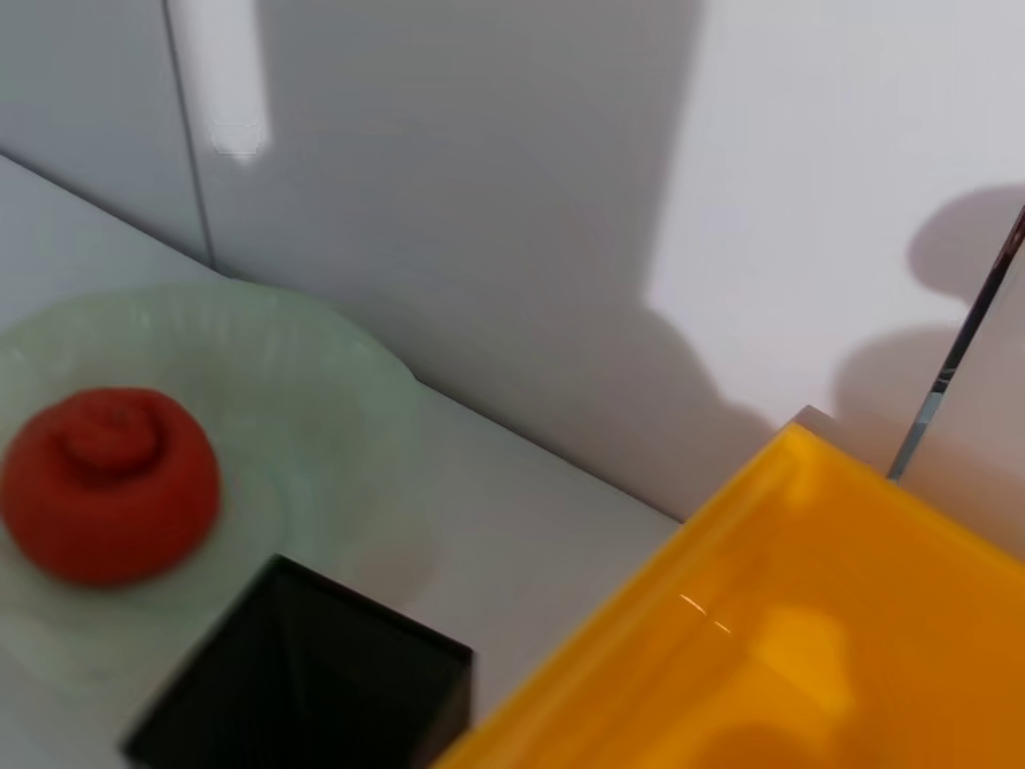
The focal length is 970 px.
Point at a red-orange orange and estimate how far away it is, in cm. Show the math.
Location: (109, 484)
Opposite edges: (109, 388), (109, 587)
Size in pixels = 587 − 388 = 199 px
Actual size ≈ 8.3 cm
Distance from the camera = focal length × actual size ÷ size in pixels = 970 × 8.3 ÷ 199 = 40.5 cm
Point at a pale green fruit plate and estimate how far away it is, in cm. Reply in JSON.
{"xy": [305, 386], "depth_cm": 48.0}
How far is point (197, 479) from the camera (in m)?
0.418
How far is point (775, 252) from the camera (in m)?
0.367
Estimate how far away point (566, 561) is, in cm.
45.2
